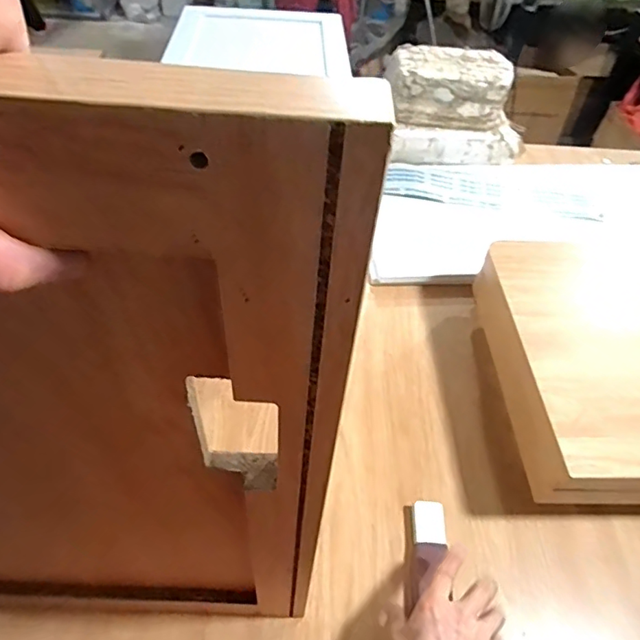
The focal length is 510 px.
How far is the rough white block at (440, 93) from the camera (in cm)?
113.4
